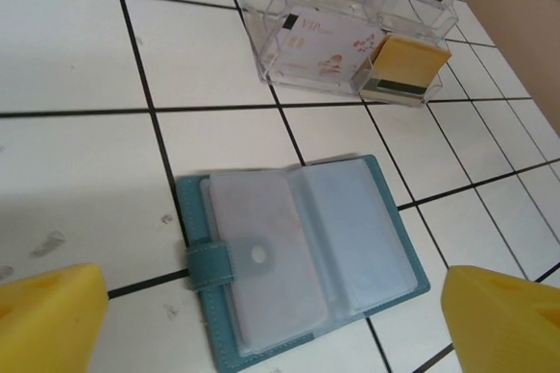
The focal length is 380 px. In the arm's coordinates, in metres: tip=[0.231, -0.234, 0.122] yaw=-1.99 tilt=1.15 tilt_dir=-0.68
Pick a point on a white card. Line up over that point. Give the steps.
White card: pixel (328, 46)
Where the gripper would land: (150, 341)
Offset right in the image ≈ 0.093 m
Offset up in the image ≈ 0.214 m
Image right, in the arm's axes = (cos(yaw), sin(yaw)) = (cos(-1.99), sin(-1.99)) = (-0.407, -0.913)
Image up, in the arm's axes = (-sin(yaw), cos(yaw)) = (0.913, -0.407)
Move = offset right × image right + offset up × image up = 0.093 × (-0.407, -0.913) + 0.214 × (0.913, -0.407) = (0.158, -0.172) m
Goal = tip + move = (0.231, -0.234) + (0.158, -0.172) = (0.389, -0.406) m
Length of the move = √(0.158² + (-0.172)²) = 0.234 m
Lined up already (within 0.02 m)? 0.234 ≥ 0.02, so no
